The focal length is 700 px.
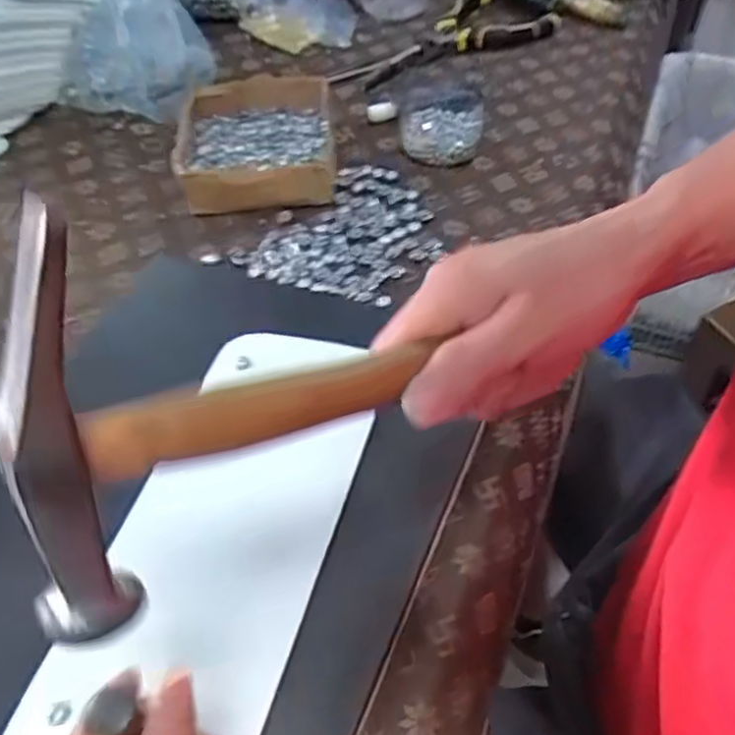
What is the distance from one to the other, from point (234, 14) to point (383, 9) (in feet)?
0.538

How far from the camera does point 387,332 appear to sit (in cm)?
30.0

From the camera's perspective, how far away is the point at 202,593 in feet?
1.250

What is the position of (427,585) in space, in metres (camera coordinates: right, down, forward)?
(0.034, 0.123, 0.379)

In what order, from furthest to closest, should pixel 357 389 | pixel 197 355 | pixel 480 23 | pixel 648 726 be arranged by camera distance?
pixel 480 23 → pixel 197 355 → pixel 648 726 → pixel 357 389

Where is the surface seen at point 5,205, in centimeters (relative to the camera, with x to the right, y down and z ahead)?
(-29.4, -12.8, 63.9)

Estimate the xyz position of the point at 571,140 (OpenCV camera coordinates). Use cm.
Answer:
(19.2, -20.8, 65.8)

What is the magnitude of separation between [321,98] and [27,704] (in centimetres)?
54.7

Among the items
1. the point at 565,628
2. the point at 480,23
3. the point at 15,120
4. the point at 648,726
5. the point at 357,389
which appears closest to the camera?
the point at 357,389

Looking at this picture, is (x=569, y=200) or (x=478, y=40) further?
(x=478, y=40)

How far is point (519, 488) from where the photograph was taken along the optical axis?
42.8 centimetres

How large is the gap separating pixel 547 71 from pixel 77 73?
0.456 meters

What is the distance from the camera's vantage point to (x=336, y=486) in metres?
0.414

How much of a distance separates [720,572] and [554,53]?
2.073ft

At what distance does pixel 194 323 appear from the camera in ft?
1.789

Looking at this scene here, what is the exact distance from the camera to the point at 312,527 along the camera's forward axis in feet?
1.337

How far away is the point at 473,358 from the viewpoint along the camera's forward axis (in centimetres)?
27.7

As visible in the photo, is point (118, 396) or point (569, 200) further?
point (569, 200)

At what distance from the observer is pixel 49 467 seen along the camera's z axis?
0.676 ft

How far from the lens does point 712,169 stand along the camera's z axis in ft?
1.086

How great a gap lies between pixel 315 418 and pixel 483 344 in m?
0.073

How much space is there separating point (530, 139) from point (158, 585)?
51.0 cm

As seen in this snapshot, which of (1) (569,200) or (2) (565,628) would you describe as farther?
(1) (569,200)
